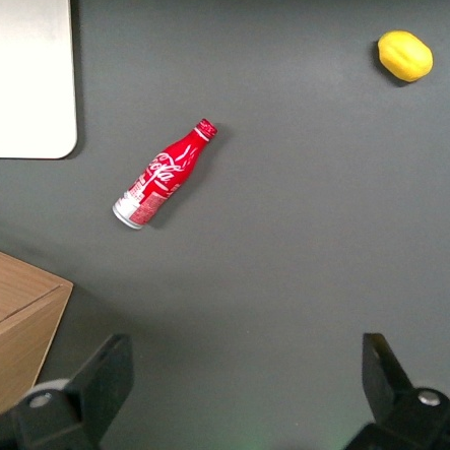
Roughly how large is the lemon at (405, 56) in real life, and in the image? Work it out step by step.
Physical size ≈ 8.3 cm
Opposite edges: (383, 34), (424, 75)
Size in the image = √((424 − 383)² + (75 − 34)²) = 58 px
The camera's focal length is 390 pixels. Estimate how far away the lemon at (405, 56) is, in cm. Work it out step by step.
Depth = focal length × physical size ÷ size in the image = 390 × 8.3 ÷ 58 = 55.8 cm
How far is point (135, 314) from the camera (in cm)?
62.2
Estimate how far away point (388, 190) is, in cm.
60.0
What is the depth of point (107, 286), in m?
0.62
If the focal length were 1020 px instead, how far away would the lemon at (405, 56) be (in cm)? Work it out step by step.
Depth = focal length × physical size ÷ size in the image = 1020 × 8.3 ÷ 58 = 146.0 cm
